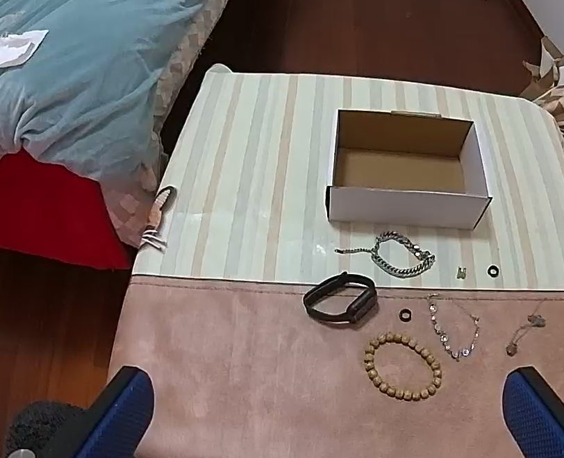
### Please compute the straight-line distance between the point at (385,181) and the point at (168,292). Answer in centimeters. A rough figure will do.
~30 cm

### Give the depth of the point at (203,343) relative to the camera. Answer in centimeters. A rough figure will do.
I'd say 44 cm.

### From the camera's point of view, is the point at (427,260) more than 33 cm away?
Yes

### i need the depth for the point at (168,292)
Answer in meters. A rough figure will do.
Looks like 0.47 m.

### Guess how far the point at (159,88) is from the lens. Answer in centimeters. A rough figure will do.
Maybe 68 cm.

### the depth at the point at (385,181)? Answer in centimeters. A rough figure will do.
Depth: 53 cm.

